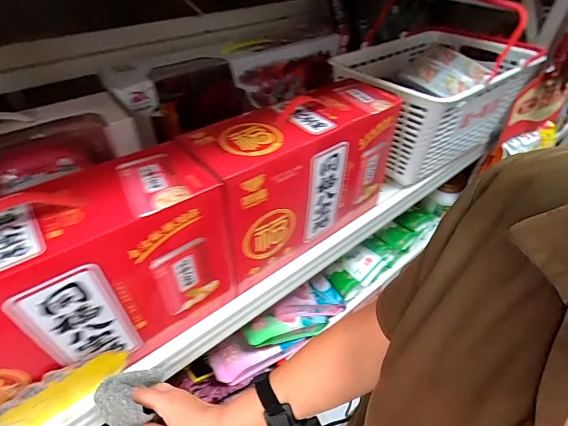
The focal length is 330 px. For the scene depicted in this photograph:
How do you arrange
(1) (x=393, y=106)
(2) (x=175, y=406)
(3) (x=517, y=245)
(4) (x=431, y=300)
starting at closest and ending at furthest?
1. (3) (x=517, y=245)
2. (4) (x=431, y=300)
3. (2) (x=175, y=406)
4. (1) (x=393, y=106)

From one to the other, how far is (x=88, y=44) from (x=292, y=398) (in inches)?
27.25

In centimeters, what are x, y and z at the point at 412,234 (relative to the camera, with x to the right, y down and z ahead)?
(39.6, 6.6, 101.2)

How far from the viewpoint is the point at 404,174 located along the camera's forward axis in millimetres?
714

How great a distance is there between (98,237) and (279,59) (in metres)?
0.503

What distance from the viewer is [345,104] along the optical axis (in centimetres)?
52.2

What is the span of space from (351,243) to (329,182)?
196 millimetres

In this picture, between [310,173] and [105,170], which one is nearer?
[105,170]

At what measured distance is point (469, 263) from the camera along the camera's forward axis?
23.1 cm

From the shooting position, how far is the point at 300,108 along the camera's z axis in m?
0.501

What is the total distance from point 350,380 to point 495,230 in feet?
0.852

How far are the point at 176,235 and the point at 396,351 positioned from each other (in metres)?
0.257

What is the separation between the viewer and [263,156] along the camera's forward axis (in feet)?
1.380

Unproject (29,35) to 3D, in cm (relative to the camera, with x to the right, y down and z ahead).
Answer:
(-72.1, -50.5, 92.5)

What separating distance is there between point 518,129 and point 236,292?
819mm

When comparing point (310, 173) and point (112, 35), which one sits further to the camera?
point (112, 35)

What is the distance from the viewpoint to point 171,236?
0.371 meters

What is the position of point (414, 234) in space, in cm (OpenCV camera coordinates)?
(40.4, 6.6, 101.5)

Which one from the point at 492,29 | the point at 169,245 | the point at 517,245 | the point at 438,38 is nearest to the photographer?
the point at 517,245

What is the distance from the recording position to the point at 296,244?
1.869 feet

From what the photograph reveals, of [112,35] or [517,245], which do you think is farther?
[112,35]

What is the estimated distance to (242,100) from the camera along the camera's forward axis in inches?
26.94

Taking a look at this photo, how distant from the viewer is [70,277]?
0.318m
